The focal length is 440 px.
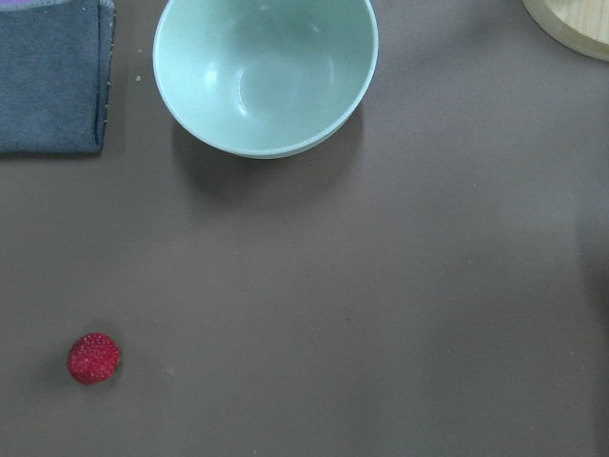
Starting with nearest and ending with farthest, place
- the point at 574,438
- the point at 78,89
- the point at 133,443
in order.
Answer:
the point at 574,438 → the point at 133,443 → the point at 78,89

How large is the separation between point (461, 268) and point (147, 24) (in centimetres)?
28.8

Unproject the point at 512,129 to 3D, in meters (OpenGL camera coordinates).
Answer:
(0.139, 0.066, -0.296)

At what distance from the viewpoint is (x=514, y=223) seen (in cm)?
28.9

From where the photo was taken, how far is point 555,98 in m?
0.296

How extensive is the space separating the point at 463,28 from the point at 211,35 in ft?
0.575

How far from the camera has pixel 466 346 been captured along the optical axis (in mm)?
282

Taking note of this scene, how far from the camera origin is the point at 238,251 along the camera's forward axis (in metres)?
0.303

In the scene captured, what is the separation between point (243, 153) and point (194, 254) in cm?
9.2

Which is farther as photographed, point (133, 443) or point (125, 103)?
point (125, 103)

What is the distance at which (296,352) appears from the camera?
291mm

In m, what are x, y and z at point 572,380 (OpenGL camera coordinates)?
(0.166, -0.096, -0.273)

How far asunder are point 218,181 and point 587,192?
0.811ft

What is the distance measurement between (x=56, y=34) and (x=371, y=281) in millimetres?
292

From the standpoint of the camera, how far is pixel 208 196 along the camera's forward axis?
310 mm

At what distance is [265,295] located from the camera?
0.297m

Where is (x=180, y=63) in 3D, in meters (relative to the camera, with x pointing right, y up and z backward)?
(-0.080, 0.105, -0.281)

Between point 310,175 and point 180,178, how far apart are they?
0.306 feet

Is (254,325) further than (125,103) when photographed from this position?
No

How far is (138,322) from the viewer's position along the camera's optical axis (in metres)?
0.303

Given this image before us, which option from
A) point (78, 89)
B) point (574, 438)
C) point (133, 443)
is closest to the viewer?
point (574, 438)

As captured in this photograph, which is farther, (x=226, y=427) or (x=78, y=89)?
(x=78, y=89)

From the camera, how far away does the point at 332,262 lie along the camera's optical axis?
0.296m
